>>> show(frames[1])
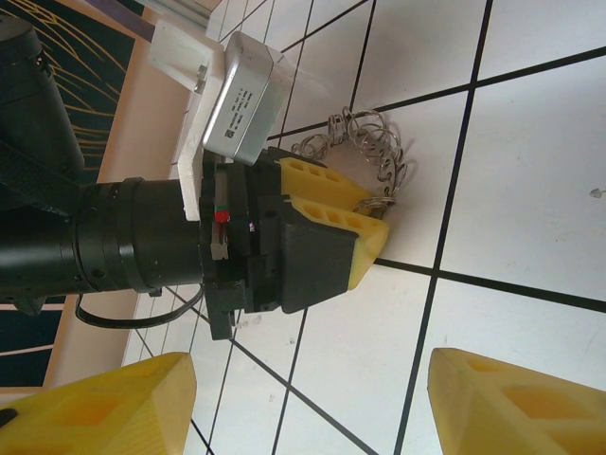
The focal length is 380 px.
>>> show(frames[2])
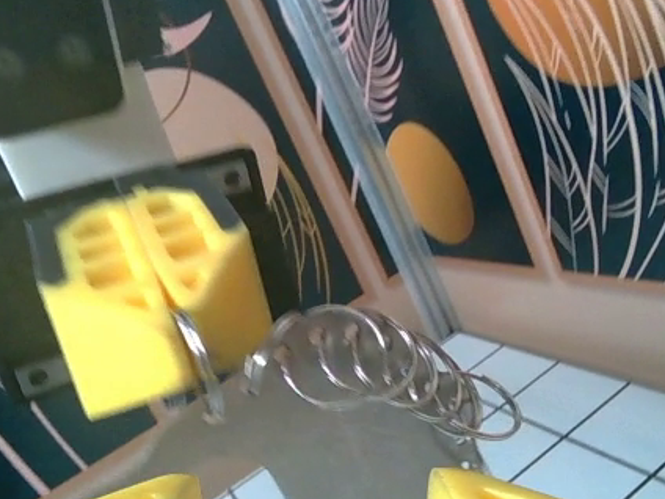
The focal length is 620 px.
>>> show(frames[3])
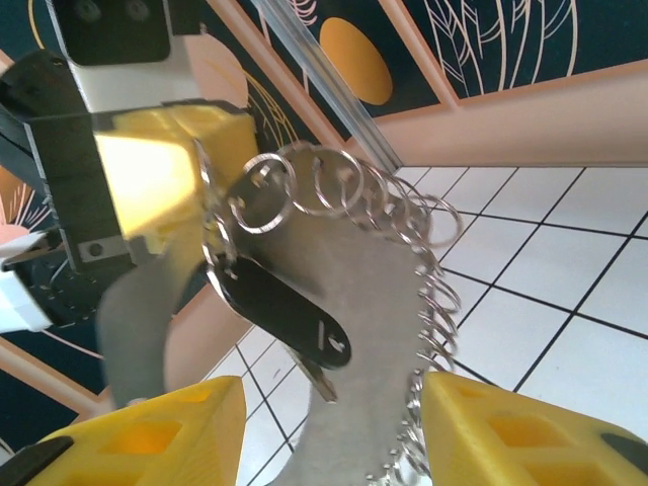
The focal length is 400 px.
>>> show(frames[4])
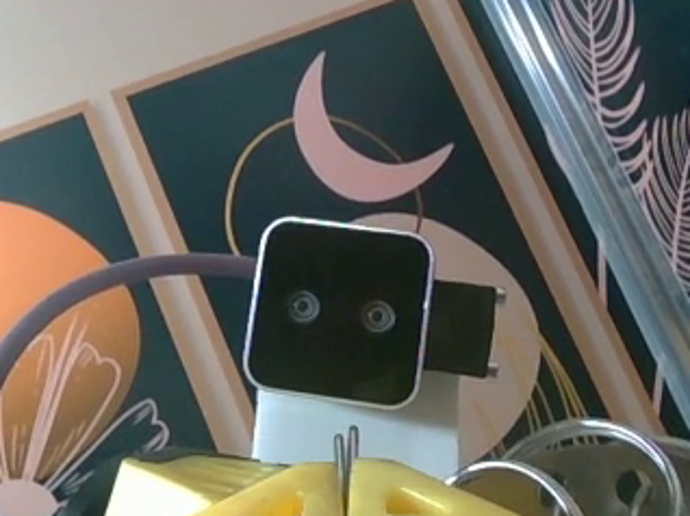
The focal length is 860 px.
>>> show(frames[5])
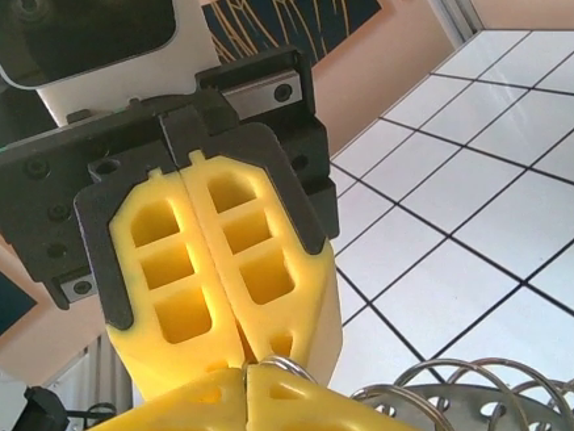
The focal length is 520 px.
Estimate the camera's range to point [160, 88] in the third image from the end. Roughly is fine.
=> Its depth is about 18cm.
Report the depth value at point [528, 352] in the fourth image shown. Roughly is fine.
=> Depth: 83cm.
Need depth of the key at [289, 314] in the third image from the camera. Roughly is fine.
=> 12cm.
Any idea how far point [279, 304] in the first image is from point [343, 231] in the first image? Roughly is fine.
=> Approximately 6cm.
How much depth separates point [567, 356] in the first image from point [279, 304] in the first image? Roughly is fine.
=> That's about 6cm.
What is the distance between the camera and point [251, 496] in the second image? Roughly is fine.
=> That's 76cm.
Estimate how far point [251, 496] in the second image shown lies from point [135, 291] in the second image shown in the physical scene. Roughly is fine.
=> 70cm or so.
